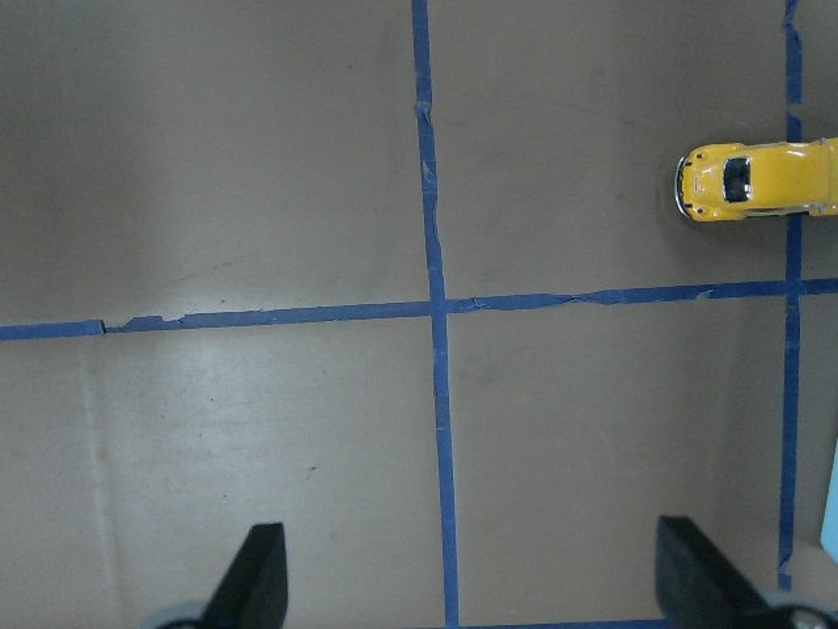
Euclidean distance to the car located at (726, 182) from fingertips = 30.2 cm
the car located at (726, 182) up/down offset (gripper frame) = 11.9 cm up
